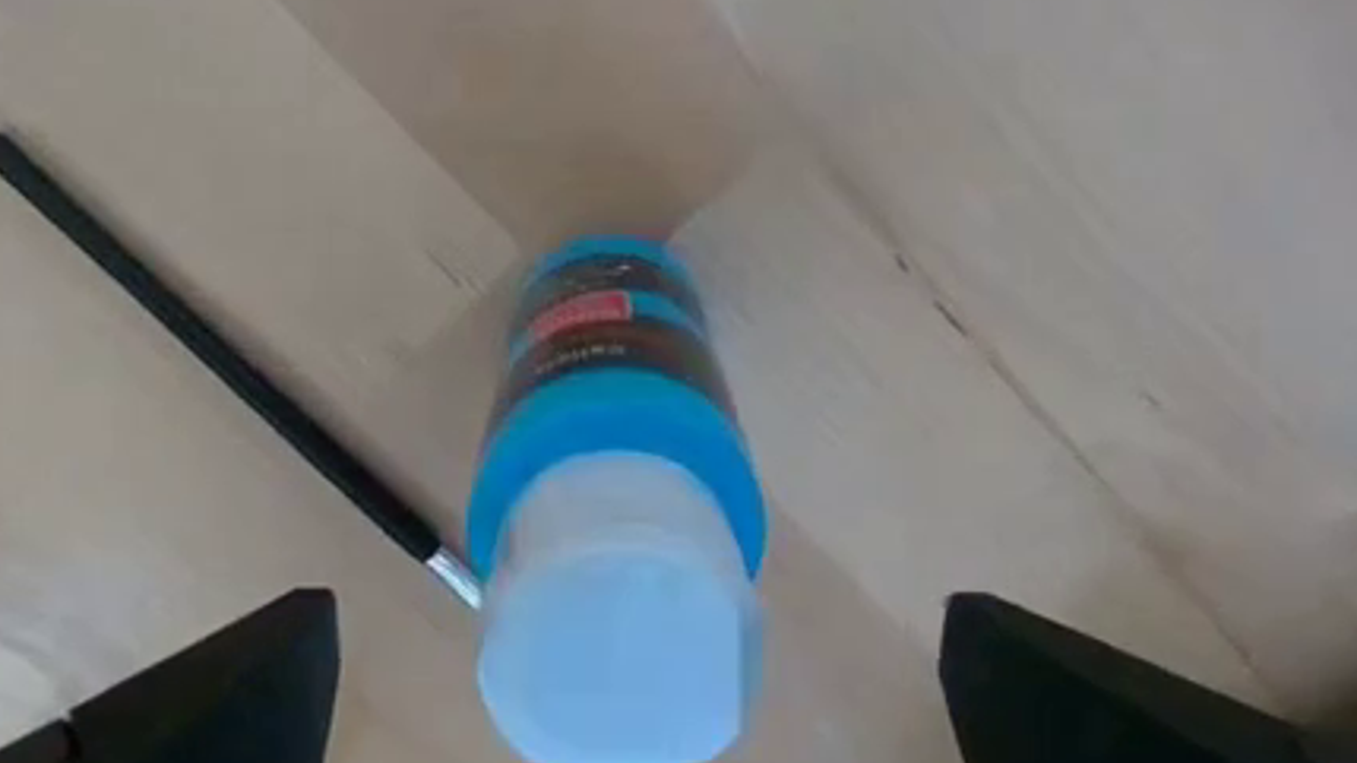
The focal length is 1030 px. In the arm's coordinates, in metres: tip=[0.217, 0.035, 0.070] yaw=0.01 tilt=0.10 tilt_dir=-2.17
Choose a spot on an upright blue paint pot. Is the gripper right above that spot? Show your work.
Upright blue paint pot: pixel (612, 546)
Where the gripper would land: (654, 635)
Offset right in the image ≈ -0.005 m
Offset up in the image ≈ 0.017 m
Image right, in the arm's axes = (cos(yaw), sin(yaw)) = (cos(0.01), sin(0.01)) = (1.000, 0.010)
Image up, in the arm's axes = (-sin(yaw), cos(yaw)) = (-0.010, 1.000)
Move = offset right · image right + offset up · image up = -0.005 · (1.000, 0.010) + 0.017 · (-0.010, 1.000) = (-0.005, 0.017) m
Goal = tip + move = (0.217, 0.035) + (-0.005, 0.017) = (0.212, 0.052) m
Length of the move = √((-0.005)² + 0.017²) = 0.018 m
Lined up (within 0.02 m)? 0.018 < 0.02, so yes
